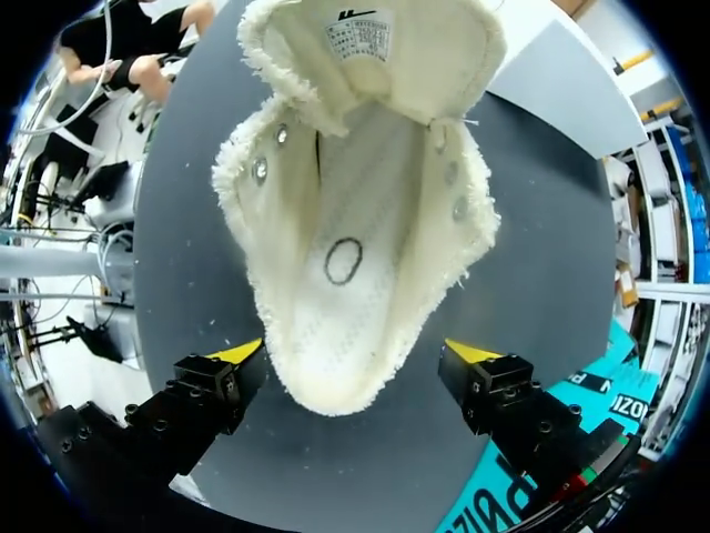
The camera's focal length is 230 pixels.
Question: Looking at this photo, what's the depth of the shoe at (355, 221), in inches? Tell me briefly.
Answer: The range from the camera to the shoe at (355, 221) is 6.1 inches.

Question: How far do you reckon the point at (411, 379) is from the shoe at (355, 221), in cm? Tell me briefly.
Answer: The estimated distance from the shoe at (355, 221) to the point at (411, 379) is 12.9 centimeters.

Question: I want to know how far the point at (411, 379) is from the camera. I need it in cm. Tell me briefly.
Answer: From where the picture was taken, the point at (411, 379) is about 16.8 centimeters away.

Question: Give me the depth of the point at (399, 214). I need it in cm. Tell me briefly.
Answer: The camera sees the point at (399, 214) at a depth of 15.9 centimeters.

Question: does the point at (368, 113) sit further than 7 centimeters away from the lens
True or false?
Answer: True.

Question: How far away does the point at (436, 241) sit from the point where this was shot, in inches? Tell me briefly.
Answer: The estimated depth of the point at (436, 241) from the camera is 3.7 inches.

